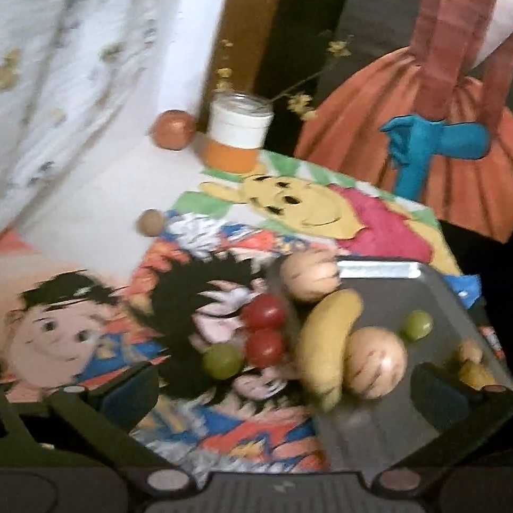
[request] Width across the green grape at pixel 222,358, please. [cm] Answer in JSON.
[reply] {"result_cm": 2.7}
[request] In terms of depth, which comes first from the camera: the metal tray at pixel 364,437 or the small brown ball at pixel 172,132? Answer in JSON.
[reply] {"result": "metal tray"}
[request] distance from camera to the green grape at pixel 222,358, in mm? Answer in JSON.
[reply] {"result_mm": 260}
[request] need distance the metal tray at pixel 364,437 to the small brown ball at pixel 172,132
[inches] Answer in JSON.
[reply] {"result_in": 18.8}
